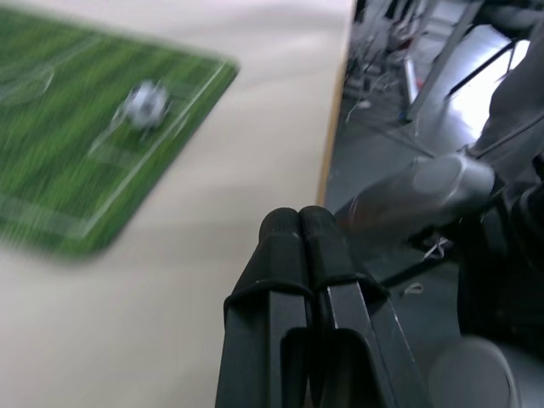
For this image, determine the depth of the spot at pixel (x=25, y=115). Relative to the camera, the spot at pixel (x=25, y=115) sits at a depth of 182 mm.
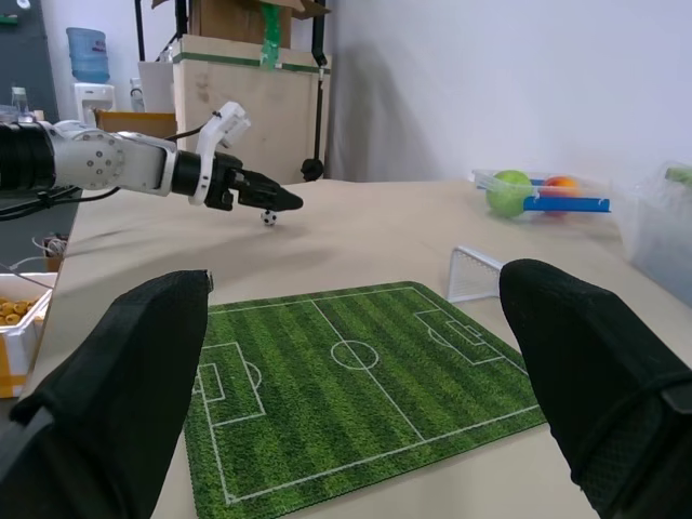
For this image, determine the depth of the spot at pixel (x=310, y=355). Relative to the camera, the spot at pixel (x=310, y=355) sits at a depth of 290 mm.
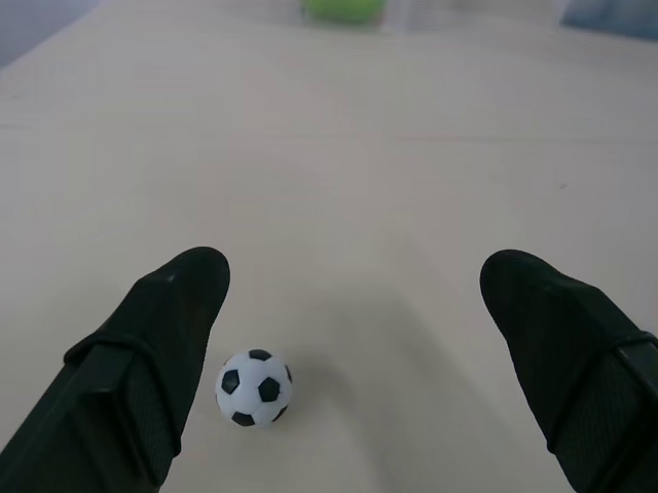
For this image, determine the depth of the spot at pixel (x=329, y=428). Relative to the camera, the spot at pixel (x=329, y=428) sits at a depth of 113 mm.
